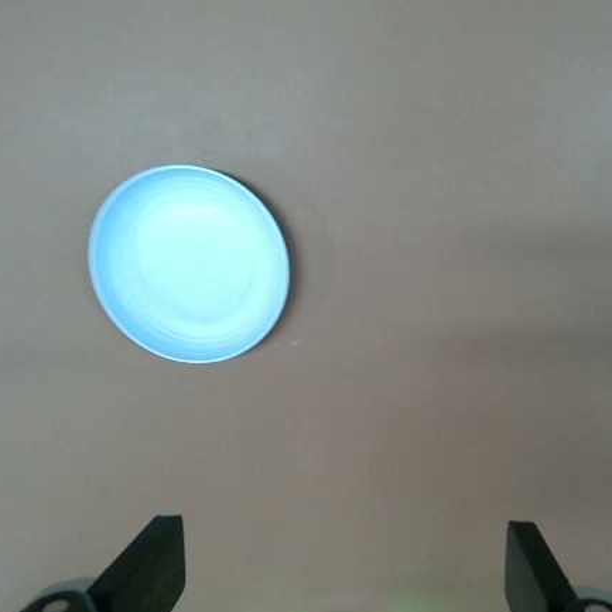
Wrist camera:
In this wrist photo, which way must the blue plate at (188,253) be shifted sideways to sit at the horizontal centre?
Right.
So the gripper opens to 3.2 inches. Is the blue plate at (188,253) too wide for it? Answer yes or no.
Yes.
